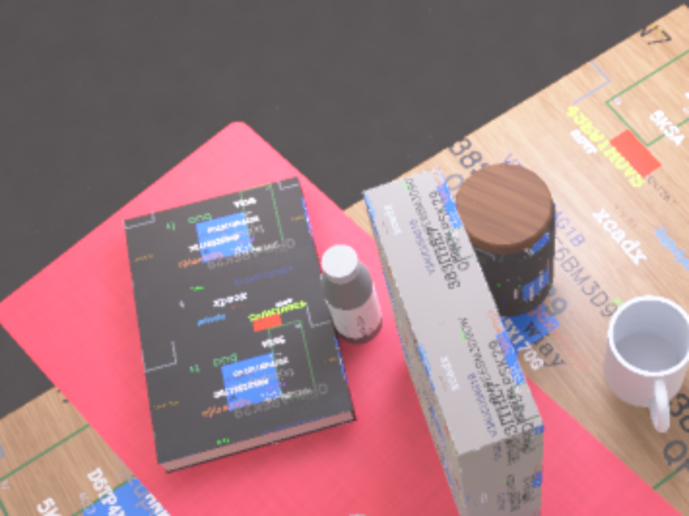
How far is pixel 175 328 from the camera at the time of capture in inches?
41.21

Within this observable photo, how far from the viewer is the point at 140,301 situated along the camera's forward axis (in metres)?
1.065

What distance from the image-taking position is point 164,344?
1041mm

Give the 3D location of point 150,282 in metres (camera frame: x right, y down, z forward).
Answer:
(-0.177, 0.022, 1.073)

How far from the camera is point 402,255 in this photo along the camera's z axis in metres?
0.743

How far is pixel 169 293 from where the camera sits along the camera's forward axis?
1.064 m

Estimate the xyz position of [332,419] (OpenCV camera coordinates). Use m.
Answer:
(-0.009, 0.142, 1.001)

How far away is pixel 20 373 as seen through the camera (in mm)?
2074

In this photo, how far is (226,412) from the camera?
3.288 ft

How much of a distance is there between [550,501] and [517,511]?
0.430ft

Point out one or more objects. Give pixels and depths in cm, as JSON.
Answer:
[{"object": "mug", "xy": [649, 348], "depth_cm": 99.4}, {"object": "book", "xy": [233, 324], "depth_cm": 104.0}]

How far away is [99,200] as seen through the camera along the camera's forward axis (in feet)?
7.284
